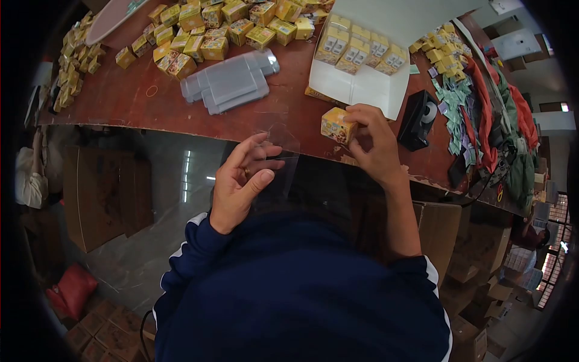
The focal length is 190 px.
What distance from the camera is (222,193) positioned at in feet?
0.77

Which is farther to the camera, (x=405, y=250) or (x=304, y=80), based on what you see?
(x=304, y=80)

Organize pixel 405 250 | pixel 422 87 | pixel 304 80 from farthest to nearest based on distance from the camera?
pixel 422 87, pixel 304 80, pixel 405 250

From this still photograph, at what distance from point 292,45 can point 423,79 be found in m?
0.41

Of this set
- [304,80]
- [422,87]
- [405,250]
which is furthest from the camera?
[422,87]

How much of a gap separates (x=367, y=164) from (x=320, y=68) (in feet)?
0.83

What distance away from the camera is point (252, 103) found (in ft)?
1.11

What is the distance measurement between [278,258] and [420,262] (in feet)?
0.91

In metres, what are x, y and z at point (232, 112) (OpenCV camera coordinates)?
(-0.131, -0.134, 0.330)

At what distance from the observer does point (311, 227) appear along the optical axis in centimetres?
32.8

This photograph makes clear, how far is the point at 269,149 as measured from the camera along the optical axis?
11.17 inches

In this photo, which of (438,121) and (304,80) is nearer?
(304,80)

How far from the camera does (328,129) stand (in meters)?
0.28

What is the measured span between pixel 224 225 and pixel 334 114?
23.7 cm

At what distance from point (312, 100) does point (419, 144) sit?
0.860 ft

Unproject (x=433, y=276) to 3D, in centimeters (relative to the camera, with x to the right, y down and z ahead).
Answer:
(26.6, 18.8, 25.5)

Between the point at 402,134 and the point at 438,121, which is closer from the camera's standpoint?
the point at 402,134

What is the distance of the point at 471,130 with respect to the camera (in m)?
0.42

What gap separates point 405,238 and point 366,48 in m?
0.38

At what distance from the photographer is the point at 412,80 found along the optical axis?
0.41m

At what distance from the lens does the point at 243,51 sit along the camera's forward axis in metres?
0.33

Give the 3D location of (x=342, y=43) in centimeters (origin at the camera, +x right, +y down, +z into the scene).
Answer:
(8.4, -26.5, 27.8)

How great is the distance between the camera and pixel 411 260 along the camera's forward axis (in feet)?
0.93
